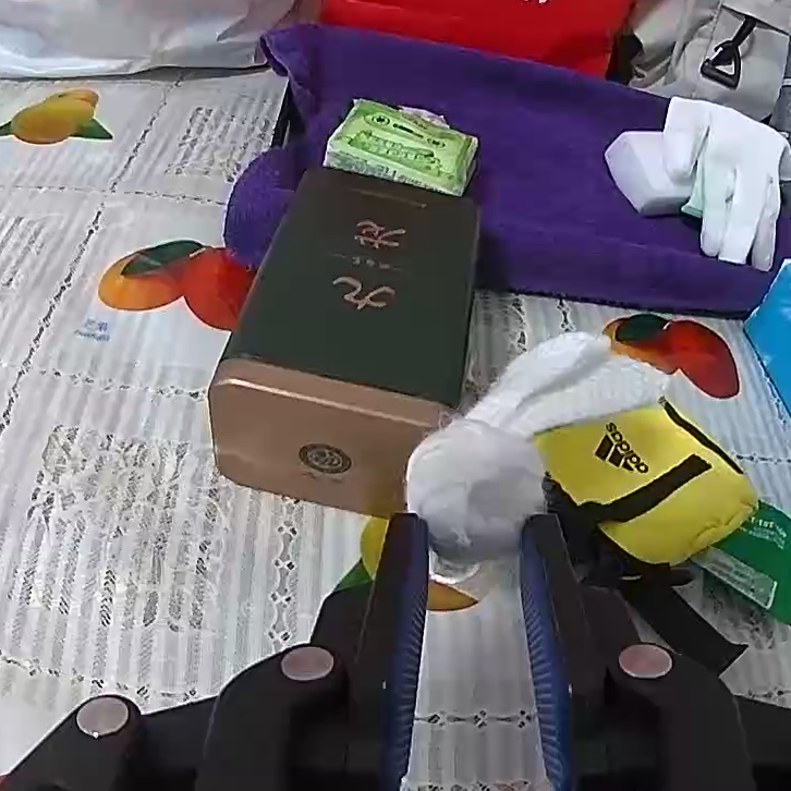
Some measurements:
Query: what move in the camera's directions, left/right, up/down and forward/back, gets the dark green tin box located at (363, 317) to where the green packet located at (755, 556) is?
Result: right by 157mm; down by 97mm; forward by 40mm
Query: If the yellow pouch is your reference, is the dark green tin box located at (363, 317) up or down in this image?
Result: up
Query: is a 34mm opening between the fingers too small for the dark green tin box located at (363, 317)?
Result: yes
